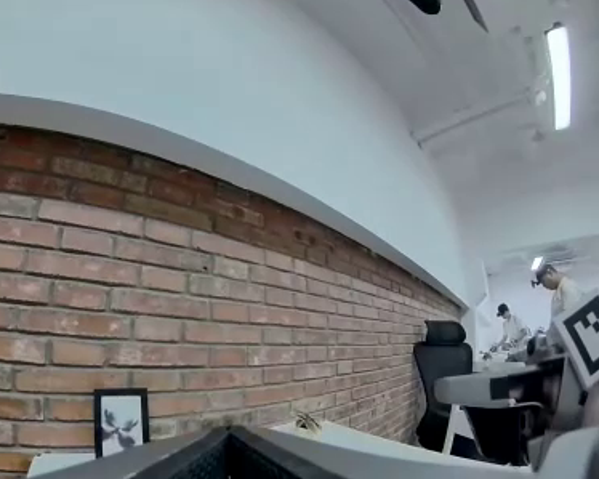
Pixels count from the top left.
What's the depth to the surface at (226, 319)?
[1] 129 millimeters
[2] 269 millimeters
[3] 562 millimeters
[3]
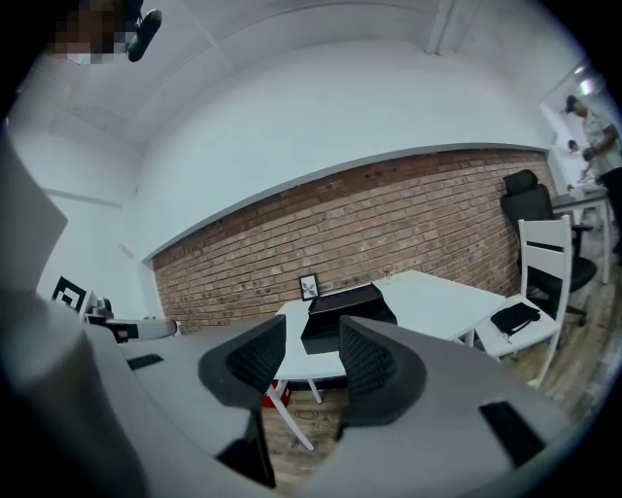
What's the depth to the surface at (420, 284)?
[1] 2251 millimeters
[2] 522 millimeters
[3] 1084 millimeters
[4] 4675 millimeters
[2]
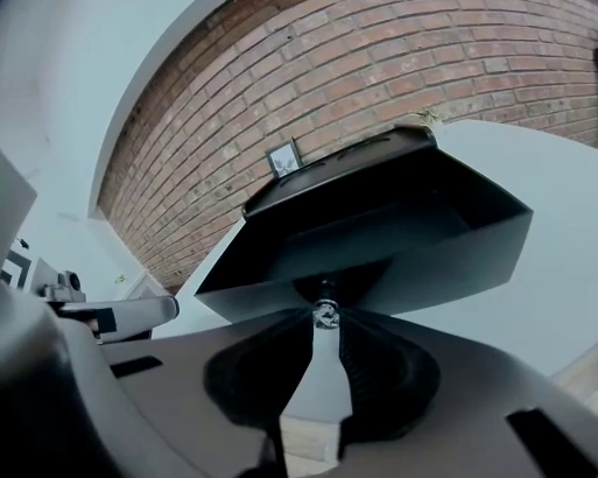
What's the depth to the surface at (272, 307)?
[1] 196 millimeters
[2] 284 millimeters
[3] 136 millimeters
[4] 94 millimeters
[3]
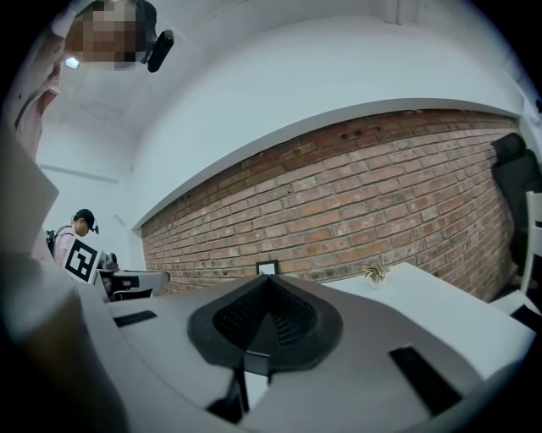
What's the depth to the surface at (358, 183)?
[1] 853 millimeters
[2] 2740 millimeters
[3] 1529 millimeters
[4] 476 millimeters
[4]
